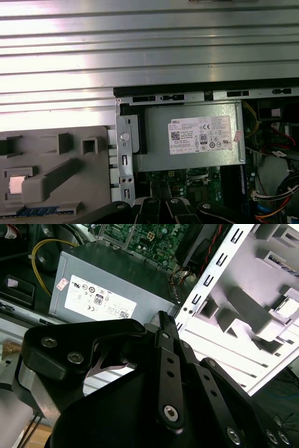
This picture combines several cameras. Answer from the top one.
The cpu @ (17, 184) — depth?
=> 35.2cm
How far back from the lens is the spot at (269, 135)?
=> 36.1cm
How far is it from the spot at (295, 100) over to the cpu @ (17, 184)?
=> 50.7cm
Determine whether the spot at (12, 102) or the spot at (226, 89) is closer to the camera.
=> The spot at (226, 89)
Please report the distance between the lens and the spot at (123, 43).
=> 39.0cm
